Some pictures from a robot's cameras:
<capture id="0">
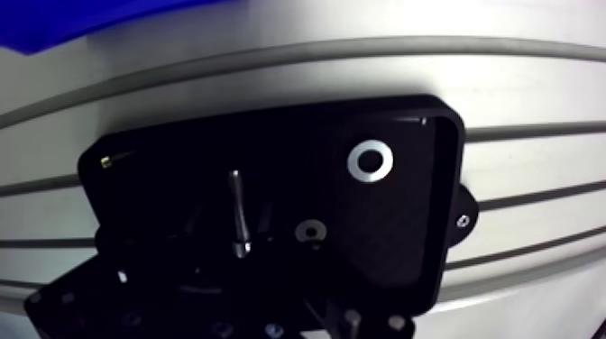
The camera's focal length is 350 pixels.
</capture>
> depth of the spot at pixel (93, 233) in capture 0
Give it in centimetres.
20.1
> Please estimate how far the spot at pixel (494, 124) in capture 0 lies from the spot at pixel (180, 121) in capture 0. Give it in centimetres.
16.8
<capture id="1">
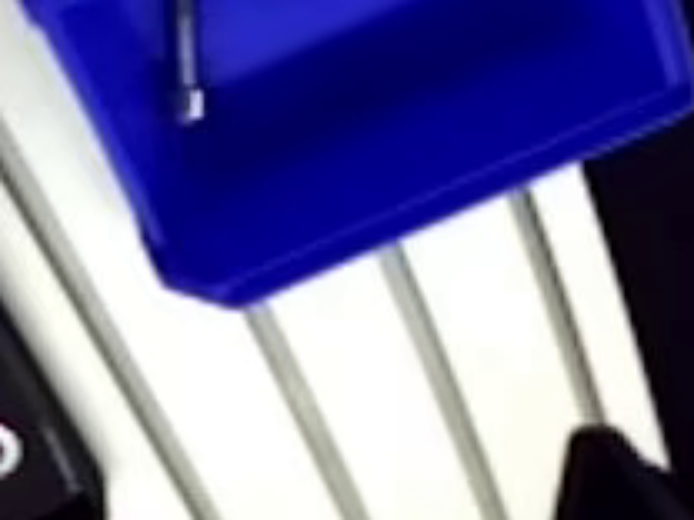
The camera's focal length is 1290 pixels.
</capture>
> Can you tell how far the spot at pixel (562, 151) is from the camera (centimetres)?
36.2
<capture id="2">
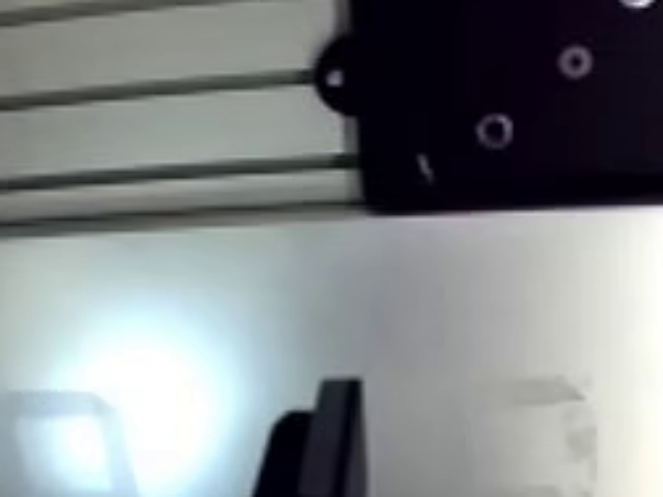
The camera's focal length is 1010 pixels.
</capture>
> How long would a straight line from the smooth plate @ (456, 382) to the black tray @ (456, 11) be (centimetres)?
22.1
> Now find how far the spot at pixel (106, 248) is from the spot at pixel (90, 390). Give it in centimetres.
9.9
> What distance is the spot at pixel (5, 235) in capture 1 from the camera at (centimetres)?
40.6
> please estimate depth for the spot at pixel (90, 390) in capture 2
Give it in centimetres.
62.6
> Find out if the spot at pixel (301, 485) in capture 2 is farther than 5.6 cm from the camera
yes
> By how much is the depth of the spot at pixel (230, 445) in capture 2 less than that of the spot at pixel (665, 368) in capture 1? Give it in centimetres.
101.4
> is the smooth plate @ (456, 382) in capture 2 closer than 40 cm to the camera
no
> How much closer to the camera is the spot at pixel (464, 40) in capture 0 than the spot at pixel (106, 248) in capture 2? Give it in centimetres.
44.0
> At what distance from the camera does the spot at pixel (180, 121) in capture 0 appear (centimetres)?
16.6
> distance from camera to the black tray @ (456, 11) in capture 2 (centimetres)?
53.0
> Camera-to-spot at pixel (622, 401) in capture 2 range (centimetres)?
60.0
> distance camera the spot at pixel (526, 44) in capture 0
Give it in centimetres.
14.9
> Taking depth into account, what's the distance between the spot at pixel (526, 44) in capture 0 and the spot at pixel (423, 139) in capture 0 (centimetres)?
8.3
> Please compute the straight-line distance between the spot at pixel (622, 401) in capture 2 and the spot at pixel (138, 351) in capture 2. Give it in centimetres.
30.0
